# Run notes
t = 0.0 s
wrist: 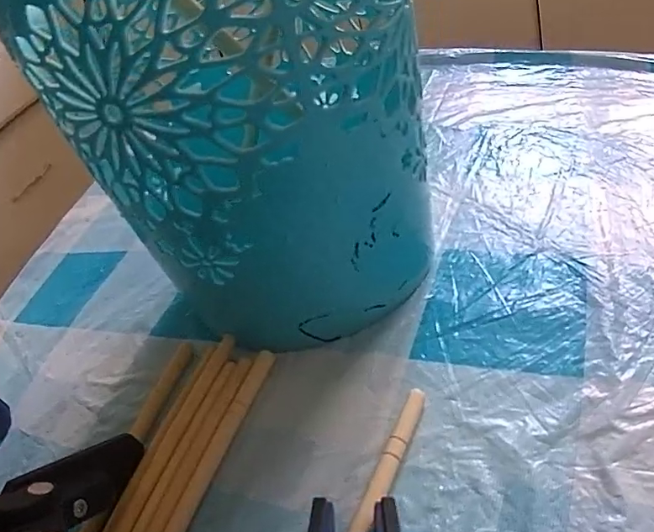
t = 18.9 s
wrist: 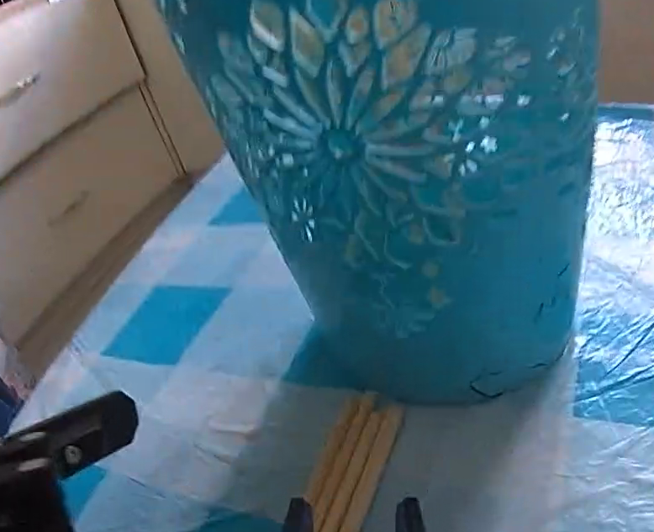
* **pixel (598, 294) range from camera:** 19.2cm
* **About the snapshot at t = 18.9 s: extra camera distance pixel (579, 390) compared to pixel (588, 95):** 3.9cm
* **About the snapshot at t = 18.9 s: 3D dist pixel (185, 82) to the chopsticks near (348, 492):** 135.4cm
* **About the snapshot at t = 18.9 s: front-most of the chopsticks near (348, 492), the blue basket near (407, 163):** The blue basket
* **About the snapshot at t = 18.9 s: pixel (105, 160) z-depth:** 127.0cm
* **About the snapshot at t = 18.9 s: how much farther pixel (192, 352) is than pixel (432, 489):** 8.7cm
